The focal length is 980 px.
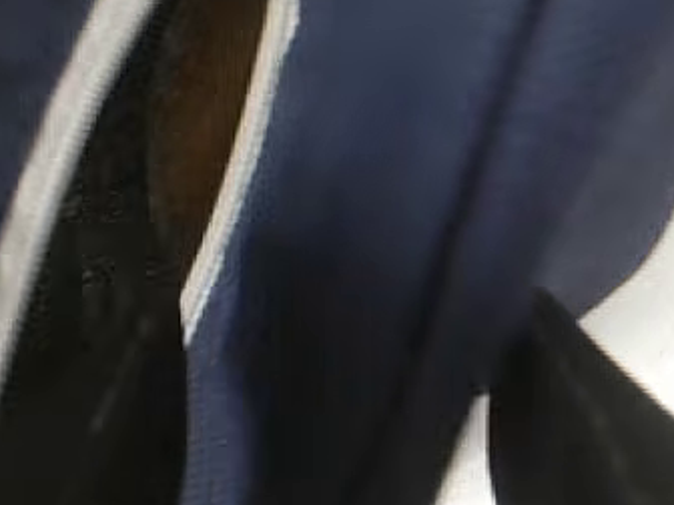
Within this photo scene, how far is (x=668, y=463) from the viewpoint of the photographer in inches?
3.24

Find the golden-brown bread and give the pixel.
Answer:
[209, 81]

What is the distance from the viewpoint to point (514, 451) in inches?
4.31

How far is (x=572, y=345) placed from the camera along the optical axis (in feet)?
0.335

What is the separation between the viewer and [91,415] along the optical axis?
0.091 meters

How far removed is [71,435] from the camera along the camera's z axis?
8.8cm

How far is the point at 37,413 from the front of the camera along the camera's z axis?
0.091 m

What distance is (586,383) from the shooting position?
9.5cm
